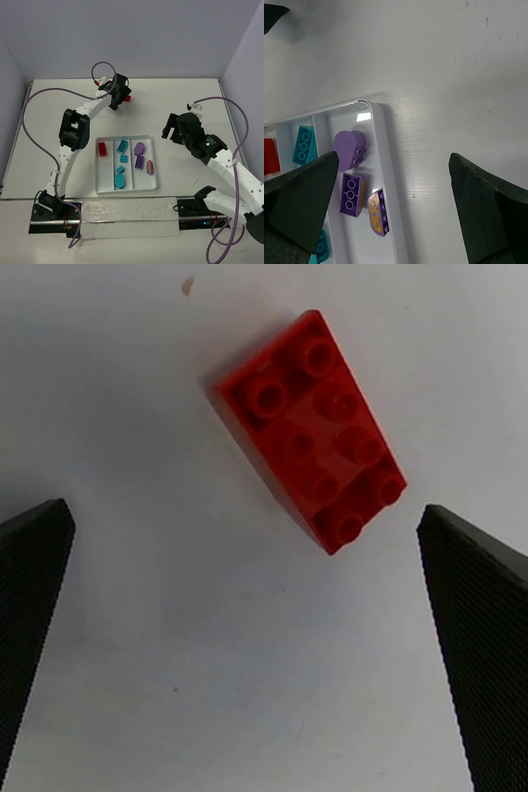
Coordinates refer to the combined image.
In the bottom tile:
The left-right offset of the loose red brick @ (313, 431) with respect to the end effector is 2 centimetres to the right.
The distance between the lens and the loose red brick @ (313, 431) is 16 centimetres.
